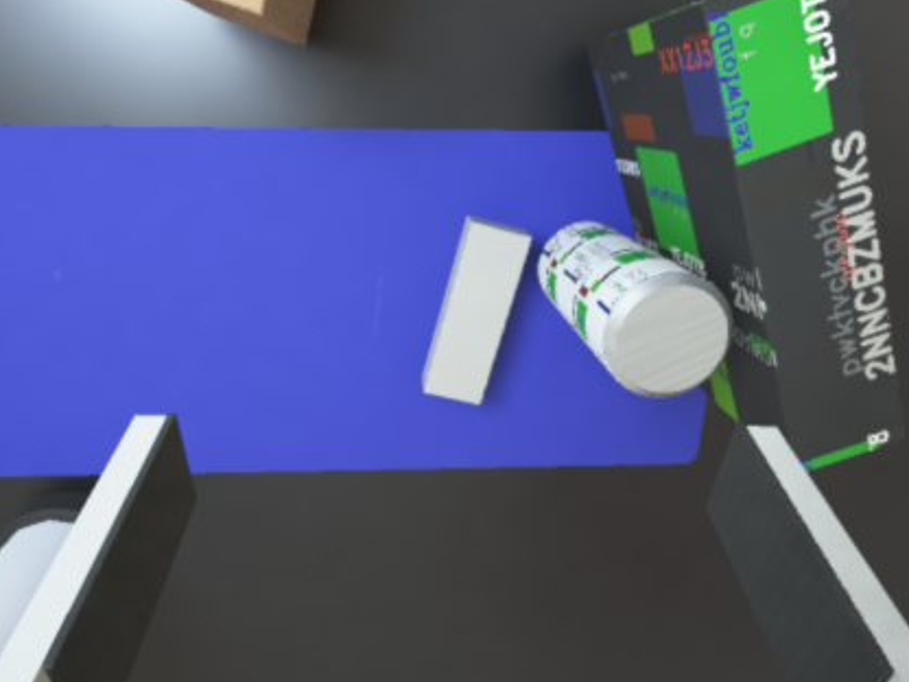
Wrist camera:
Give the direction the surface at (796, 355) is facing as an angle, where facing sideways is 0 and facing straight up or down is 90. 90 deg
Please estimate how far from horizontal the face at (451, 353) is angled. 1 deg
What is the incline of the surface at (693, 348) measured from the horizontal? 0 deg
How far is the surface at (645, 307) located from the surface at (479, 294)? 12.2 cm
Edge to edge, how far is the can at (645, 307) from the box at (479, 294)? 1.3 cm
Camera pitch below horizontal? 70 deg
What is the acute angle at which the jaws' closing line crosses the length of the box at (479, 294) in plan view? 77 deg
